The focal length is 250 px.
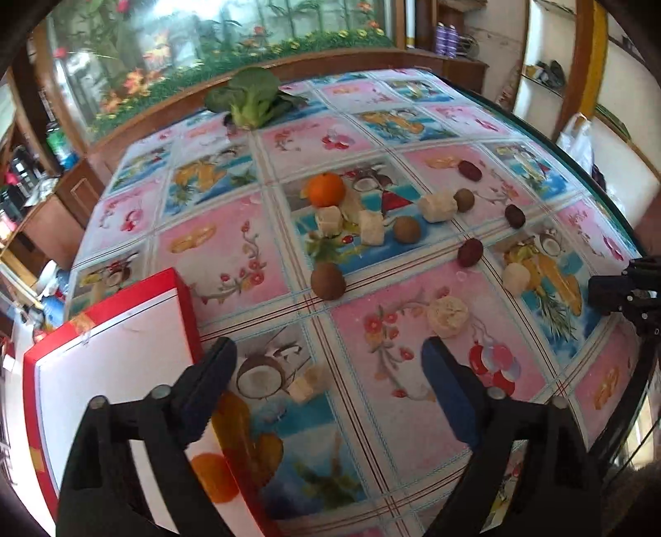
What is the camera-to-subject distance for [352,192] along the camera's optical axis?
0.236 metres

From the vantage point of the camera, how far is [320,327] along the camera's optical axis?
0.542 ft

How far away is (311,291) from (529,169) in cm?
34.4

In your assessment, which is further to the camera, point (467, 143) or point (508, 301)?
point (467, 143)

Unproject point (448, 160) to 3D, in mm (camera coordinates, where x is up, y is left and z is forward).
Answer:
(135, -145, 260)

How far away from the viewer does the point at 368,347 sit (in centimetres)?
15.5

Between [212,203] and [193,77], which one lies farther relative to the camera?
[193,77]

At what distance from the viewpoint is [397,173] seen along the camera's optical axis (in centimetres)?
24.8

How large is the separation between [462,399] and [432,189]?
21.5 centimetres

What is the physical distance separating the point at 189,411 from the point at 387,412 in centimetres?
11.1

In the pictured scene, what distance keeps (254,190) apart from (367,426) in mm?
238

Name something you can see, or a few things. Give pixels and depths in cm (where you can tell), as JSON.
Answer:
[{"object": "green leafy vegetable", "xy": [250, 97], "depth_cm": 30.5}, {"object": "red-edged white tray", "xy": [108, 351]}, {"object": "orange", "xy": [213, 475], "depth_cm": 9.0}]

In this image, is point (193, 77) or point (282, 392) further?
point (193, 77)

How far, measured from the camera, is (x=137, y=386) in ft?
0.450

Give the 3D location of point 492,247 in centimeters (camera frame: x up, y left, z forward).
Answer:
(2.2, -14.4, 18.7)

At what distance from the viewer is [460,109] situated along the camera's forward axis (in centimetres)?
36.5

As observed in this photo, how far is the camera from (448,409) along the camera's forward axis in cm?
7.6

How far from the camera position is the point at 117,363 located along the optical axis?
0.480 feet
